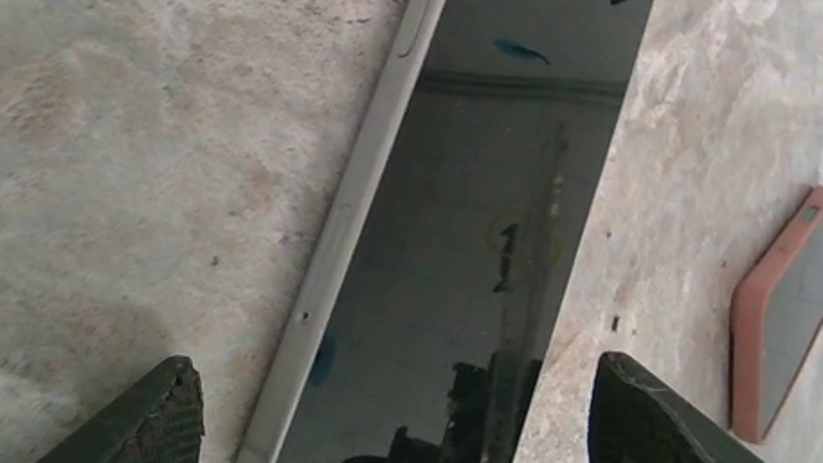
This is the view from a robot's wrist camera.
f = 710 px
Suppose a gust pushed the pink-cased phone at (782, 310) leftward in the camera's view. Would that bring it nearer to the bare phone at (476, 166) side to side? yes
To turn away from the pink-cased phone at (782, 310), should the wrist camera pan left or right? left
